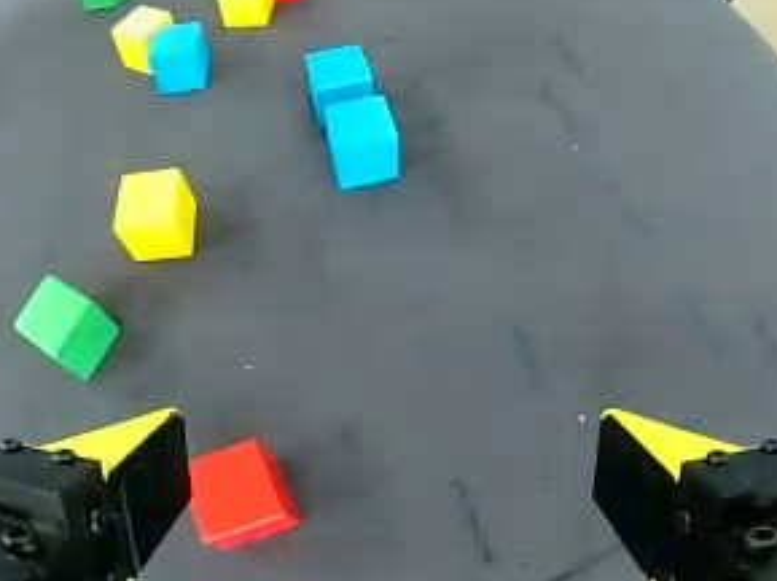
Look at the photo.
- Would turning the camera to the right make the yellow cube seen at (154, 211) drift toward the edge of the frame?
- Yes.
- Rotate the picture 270 degrees clockwise. Does the red cube seen at (243, 507) end up above or below the blue cube seen at (361, 133)?
- Below.
- From the camera's view, does putting your hand on the right side of the blue cube seen at (361, 133) and pushing move the blue cube seen at (361, 133) toward the red cube seen at (243, 507)?
- Yes.
- Viewed upside down, would the yellow cube seen at (154, 211) look higher in the photo than the red cube seen at (243, 507)?
- No.
- Would it be correct to say the red cube seen at (243, 507) sits farther from the lens than the blue cube seen at (361, 133)?
- No.
- Sweeping a ruler's edge top-to-bottom across the picture, which object does it meet first, the red cube seen at (243, 507) or the blue cube seen at (361, 133)?
- The blue cube.
